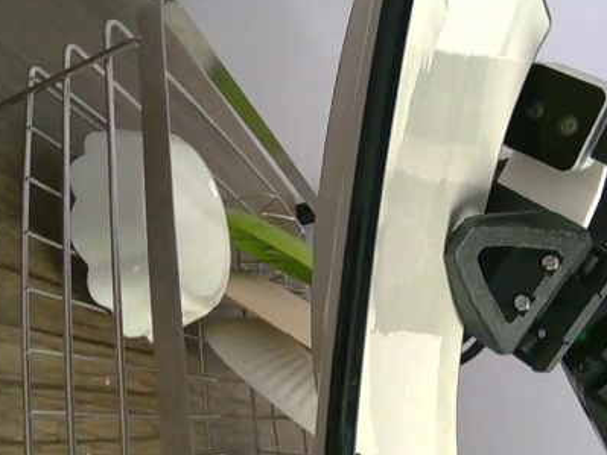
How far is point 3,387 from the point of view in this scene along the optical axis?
0.973 feet

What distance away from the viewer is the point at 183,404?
236mm

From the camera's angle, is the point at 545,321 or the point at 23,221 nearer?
the point at 545,321

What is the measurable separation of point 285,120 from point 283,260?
362 millimetres

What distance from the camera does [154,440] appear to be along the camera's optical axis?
1.379ft

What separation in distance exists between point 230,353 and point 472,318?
8.78 inches

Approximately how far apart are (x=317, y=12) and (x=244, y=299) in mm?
355

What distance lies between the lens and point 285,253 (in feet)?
1.61

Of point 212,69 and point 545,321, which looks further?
point 212,69

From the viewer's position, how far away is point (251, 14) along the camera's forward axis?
63.9 centimetres

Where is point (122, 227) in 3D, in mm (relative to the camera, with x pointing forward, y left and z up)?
(339, 101, -1)

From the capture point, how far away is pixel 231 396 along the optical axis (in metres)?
0.57

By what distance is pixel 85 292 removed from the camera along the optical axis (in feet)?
1.25

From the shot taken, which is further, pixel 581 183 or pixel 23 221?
pixel 23 221

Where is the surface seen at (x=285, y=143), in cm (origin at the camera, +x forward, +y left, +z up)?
(87.9, 2.6, 11.9)

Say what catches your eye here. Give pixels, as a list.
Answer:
- white square plate [470, 93]

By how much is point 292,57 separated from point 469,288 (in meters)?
0.53

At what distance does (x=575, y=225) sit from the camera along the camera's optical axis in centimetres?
25.3
